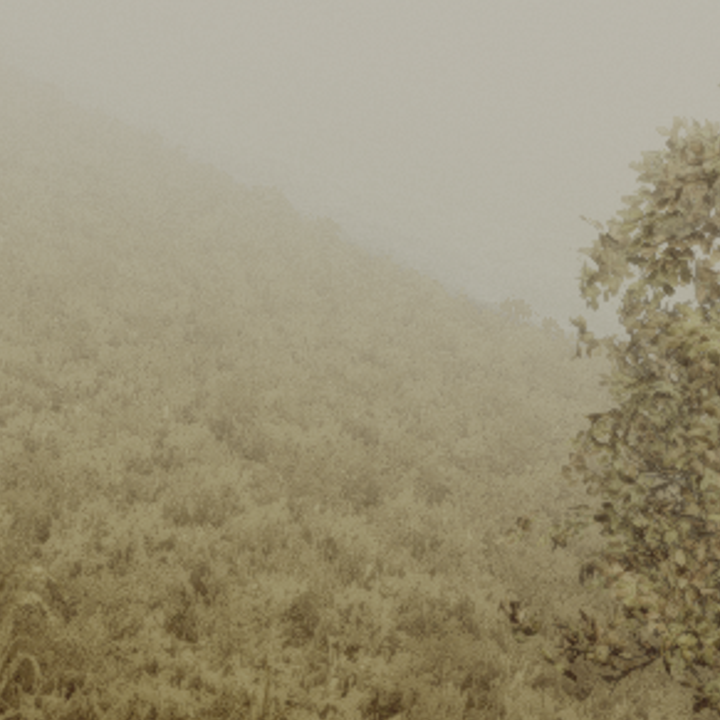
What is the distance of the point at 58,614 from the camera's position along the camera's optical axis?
21.1 ft

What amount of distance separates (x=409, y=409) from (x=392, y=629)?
15.2ft

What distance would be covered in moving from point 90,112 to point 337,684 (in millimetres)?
25531

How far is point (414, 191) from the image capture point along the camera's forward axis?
30.2 meters

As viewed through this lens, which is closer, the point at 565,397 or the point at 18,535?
the point at 18,535

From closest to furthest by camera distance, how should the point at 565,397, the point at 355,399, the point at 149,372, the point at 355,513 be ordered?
the point at 355,513 → the point at 149,372 → the point at 355,399 → the point at 565,397

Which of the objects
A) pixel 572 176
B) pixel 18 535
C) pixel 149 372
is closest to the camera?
pixel 18 535

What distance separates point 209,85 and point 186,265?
34.9 m

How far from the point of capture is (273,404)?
33.5 feet

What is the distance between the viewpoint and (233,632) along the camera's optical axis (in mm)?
6616

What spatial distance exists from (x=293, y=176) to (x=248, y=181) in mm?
2951

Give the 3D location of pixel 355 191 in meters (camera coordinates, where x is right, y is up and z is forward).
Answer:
(-0.17, 5.81, 26.78)

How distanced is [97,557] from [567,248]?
23.2 m

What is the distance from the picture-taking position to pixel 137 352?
10988 millimetres

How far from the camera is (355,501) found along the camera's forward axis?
9213 millimetres

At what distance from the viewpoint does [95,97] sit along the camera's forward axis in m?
30.8

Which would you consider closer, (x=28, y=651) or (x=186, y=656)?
(x=28, y=651)

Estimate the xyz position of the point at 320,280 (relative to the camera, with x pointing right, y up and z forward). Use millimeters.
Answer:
(-782, 1608, 15598)

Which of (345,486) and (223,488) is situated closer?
(223,488)
